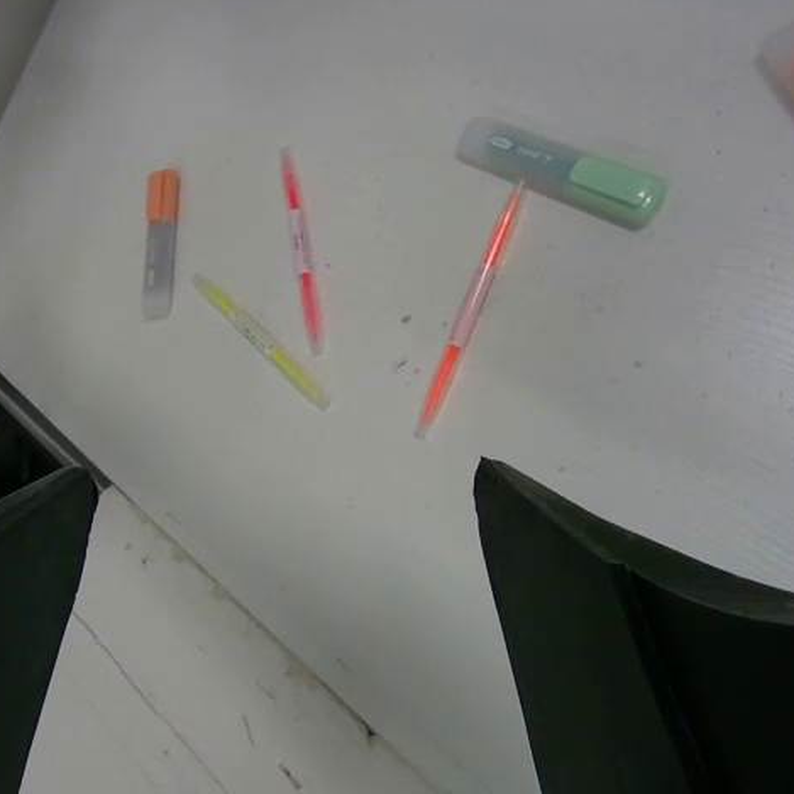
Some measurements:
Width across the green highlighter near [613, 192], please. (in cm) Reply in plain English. A gripper closing on the green highlighter near [613, 192] needs an opening of about 2.6cm.
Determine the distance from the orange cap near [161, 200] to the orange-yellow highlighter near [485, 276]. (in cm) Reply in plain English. Straight-line distance, the orange cap near [161, 200] to the orange-yellow highlighter near [485, 276]: 26.5cm.
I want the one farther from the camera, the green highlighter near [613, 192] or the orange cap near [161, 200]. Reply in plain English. Between the green highlighter near [613, 192] and the orange cap near [161, 200], the more distant from the lens is the orange cap.
